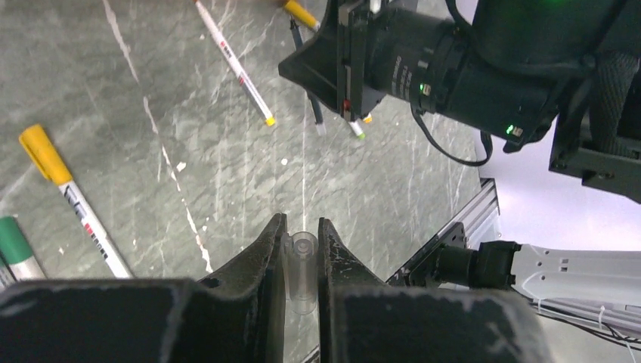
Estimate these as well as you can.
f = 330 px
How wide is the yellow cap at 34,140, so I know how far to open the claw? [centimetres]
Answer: 1.5
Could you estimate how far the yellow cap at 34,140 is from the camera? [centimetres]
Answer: 21.5
